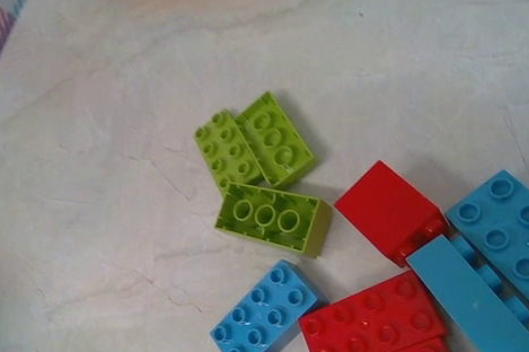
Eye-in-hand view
[request] Which direction, left or right as seen by the camera, moves the lime green lego at (292,222) horizontally farther from the blue brick at (520,235)?
[1] right
[2] left
[reply] 2
[request] With x increasing rightward in the image, would sorting the list [the lime green brick at (225,150), the blue brick at (520,235)] by descending x leave it unchanged?
[1] no
[2] yes
[reply] 1
[request] Once the picture is rotated 180 degrees, which would have the smaller top-origin y pixel value, the lime green brick at (225,150) or the lime green lego at (292,222)?
[1] the lime green lego
[2] the lime green brick
[reply] 1
[request] If you convert top-origin pixel y to y-up coordinates using y' = height - y, which has the larger y', the lime green lego at (292,222) or the lime green brick at (225,150)?
[1] the lime green lego
[2] the lime green brick
[reply] 2
